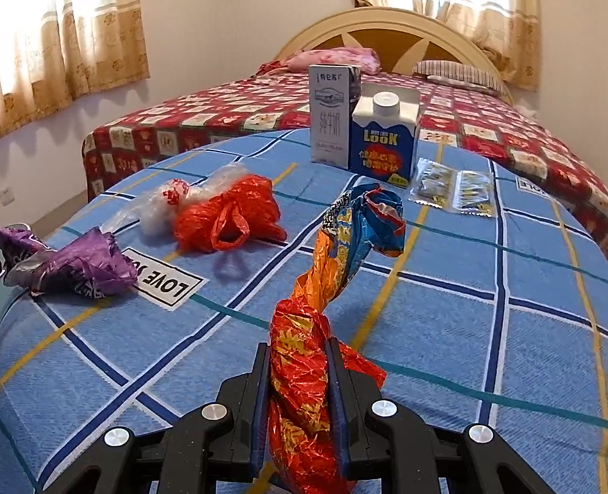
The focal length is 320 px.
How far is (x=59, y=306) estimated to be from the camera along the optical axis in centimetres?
18.0

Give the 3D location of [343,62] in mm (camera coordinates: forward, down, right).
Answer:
(1868, -1222, 269)

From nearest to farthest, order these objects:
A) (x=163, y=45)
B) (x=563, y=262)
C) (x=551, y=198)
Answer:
1. (x=563, y=262)
2. (x=551, y=198)
3. (x=163, y=45)

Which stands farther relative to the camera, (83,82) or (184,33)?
(184,33)

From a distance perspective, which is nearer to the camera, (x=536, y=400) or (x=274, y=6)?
(x=536, y=400)

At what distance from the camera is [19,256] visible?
177 millimetres

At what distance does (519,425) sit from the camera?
0.366 feet

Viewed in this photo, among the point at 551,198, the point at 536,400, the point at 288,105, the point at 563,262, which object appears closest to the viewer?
the point at 536,400

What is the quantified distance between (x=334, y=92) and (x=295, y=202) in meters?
0.15

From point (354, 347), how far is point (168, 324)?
11.1 centimetres

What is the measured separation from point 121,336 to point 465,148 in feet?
1.98

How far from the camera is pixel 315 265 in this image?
142 millimetres

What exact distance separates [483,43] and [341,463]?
8.816 ft

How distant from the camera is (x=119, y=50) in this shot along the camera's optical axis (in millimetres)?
1562

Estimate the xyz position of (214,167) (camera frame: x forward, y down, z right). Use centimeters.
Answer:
(38.7, -10.2, -11.1)

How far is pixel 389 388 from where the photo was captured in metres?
0.14

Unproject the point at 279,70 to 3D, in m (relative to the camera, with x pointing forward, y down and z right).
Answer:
(1.990, -1.233, -0.161)

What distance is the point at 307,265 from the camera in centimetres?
23.0

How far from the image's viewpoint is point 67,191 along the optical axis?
159.4 centimetres

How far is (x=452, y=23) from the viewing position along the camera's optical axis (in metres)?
1.80

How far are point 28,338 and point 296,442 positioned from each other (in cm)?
19.6

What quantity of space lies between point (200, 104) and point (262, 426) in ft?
3.61
